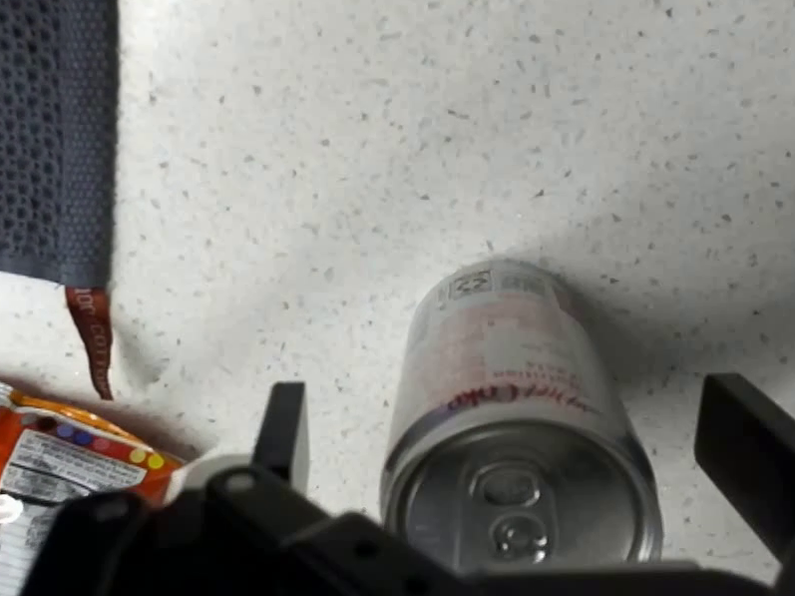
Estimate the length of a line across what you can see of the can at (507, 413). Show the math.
Actual span ≈ 4.7 cm
Opposite edges: (391, 421), (623, 407)
Apparent span = √((623 - 391)² + (421 - 407)²) = 232 px
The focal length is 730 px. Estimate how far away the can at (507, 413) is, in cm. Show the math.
Distance from the camera = focal length · actual span / apparent span = 730 · 4.7 / 232 = 14.8 cm
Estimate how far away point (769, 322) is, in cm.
21.9
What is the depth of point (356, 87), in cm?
20.9
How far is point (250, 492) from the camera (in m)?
0.114
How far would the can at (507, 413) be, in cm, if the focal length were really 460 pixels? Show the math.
Distance from the camera = focal length · actual span / apparent span = 460 · 4.7 / 232 = 9.3 cm
